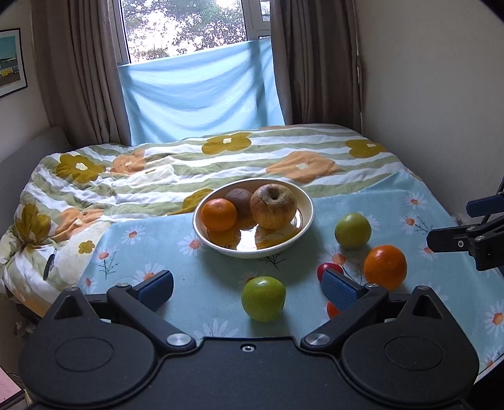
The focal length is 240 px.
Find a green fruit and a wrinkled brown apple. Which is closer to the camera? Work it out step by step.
Green fruit: pixel (263, 295), depth ≈ 24.4 cm
Wrinkled brown apple: pixel (273, 204), depth ≈ 34.1 cm
Comparison: 24.4 < 34.1
Closer to the camera: green fruit
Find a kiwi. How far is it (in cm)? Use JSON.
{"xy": [238, 197], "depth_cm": 40.4}
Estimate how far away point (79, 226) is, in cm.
80.0
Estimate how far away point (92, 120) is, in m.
1.29
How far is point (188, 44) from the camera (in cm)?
125.6
